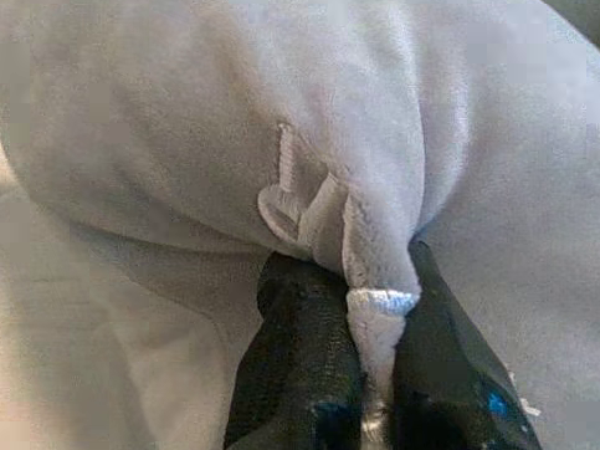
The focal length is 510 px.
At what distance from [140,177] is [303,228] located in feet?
0.148

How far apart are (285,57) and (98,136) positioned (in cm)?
4.8

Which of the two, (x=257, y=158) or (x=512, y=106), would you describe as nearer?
(x=257, y=158)

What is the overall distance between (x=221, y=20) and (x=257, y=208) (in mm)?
35

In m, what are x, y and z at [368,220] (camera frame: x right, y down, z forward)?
(0.009, -0.001, 0.069)

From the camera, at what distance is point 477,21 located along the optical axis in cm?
11.3

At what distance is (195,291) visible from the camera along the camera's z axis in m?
0.131

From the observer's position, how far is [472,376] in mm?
60

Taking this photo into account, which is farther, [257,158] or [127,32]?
[127,32]

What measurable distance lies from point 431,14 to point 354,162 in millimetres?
54

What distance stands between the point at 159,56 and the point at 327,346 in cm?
6.4

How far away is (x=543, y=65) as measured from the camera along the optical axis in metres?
0.113

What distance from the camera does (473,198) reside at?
0.106 m

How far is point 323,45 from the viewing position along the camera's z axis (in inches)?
3.41

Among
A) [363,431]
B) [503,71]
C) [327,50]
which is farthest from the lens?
[503,71]

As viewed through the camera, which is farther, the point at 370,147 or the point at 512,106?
the point at 512,106

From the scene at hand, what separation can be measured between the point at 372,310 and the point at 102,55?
0.269 ft

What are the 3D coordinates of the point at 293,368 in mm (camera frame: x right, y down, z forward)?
(-1, 17, 62)

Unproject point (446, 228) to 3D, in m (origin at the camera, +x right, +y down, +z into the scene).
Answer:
(0.031, 0.001, 0.108)

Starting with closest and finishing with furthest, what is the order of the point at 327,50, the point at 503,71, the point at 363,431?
the point at 363,431 → the point at 327,50 → the point at 503,71

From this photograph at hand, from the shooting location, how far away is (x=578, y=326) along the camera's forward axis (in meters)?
0.100

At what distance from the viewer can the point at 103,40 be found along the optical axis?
111 millimetres

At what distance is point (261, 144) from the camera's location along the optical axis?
0.078 meters
